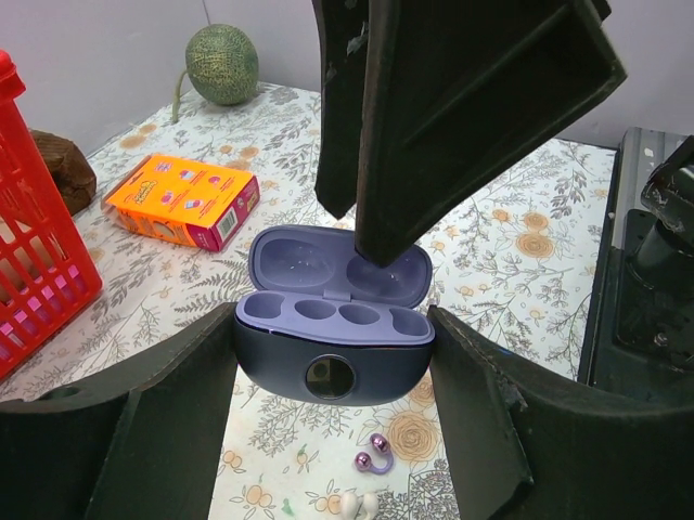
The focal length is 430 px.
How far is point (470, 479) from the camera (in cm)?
10.0
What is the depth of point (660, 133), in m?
0.60
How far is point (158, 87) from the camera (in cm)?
75.7
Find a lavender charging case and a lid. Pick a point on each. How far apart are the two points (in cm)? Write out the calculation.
Lavender charging case: at (331, 333), depth ≈ 12.4 cm
Lid: at (295, 259), depth ≈ 14.6 cm
Difference in the image plane ≈ 2.5 cm
Depth difference = 14.6 − 12.4 = 2.2 cm
Distance = √(difference in the image plane² + depth difference²) = √(2.5² + 2.2²) = 3.3 cm
